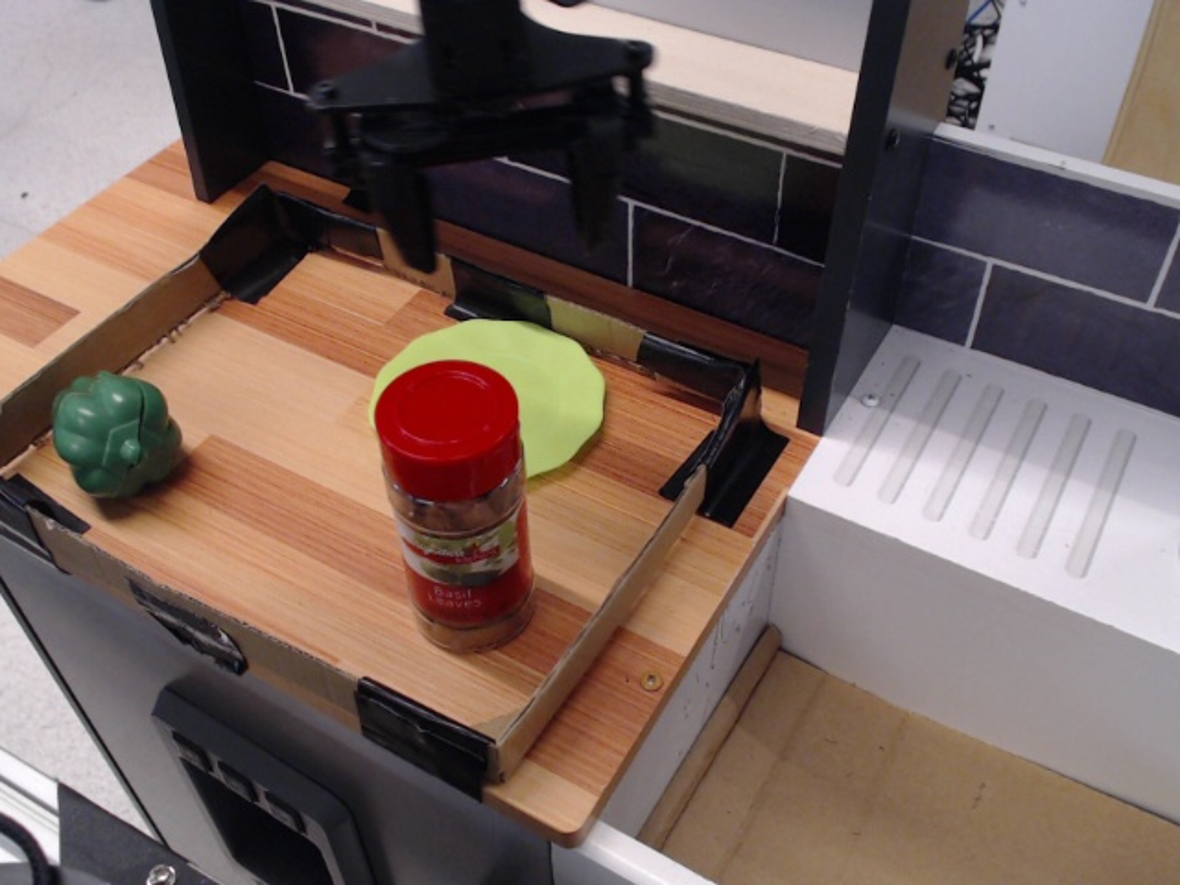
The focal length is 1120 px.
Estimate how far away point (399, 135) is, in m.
0.35
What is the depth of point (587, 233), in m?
0.37
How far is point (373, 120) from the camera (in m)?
0.34
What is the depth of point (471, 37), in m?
0.31
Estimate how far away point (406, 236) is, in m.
0.36
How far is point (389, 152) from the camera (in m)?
0.34
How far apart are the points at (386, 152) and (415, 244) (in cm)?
3.6
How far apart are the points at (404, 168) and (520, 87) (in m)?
0.04
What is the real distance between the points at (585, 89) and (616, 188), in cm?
3.3
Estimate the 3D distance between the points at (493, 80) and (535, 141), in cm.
3.0
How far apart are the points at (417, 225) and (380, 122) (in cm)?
3.4
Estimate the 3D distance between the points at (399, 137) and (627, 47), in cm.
7.5
